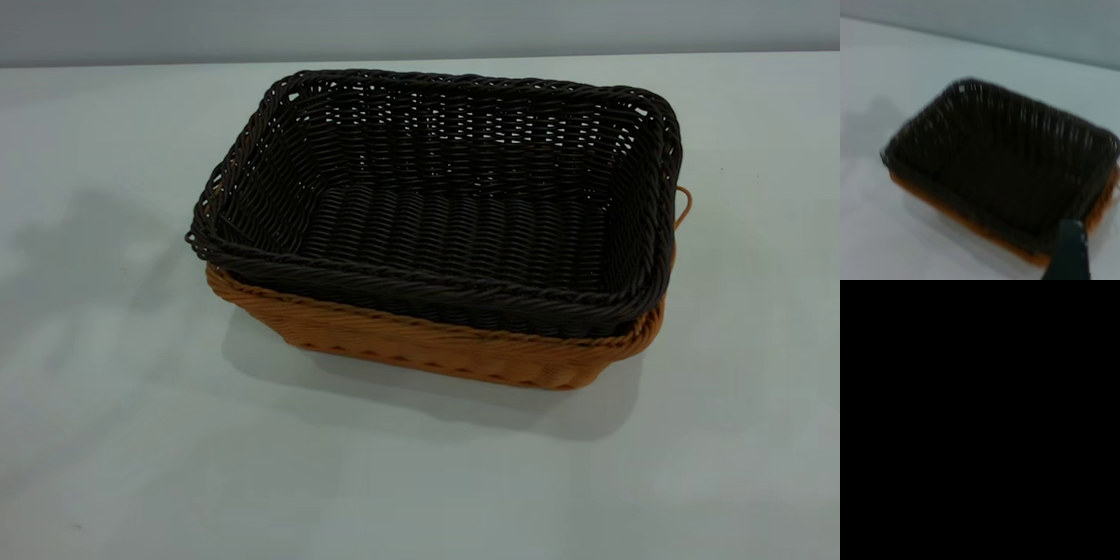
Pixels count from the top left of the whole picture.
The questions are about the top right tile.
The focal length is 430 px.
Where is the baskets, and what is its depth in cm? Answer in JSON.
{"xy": [999, 163], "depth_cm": 70.2}
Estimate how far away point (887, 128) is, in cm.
80.5
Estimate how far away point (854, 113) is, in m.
0.836
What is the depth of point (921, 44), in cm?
96.4
